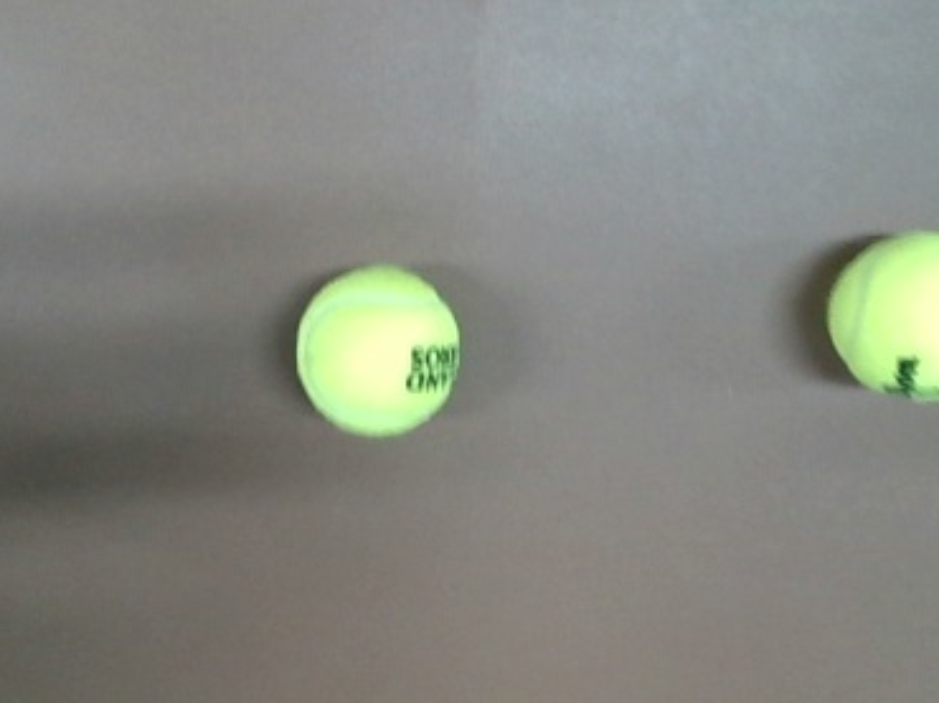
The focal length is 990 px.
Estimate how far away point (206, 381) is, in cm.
43.8
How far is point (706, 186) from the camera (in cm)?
41.4
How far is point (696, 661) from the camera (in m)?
0.474
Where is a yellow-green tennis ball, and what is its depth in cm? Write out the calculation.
Position in the image: (922, 308)
Endpoints: (923, 232), (923, 399)
Size in the image = 399 - 232 = 167 px
Real size: about 6.6 cm
Depth = focal length * real size / size in the image = 990 * 6.6 / 167 = 39.1 cm
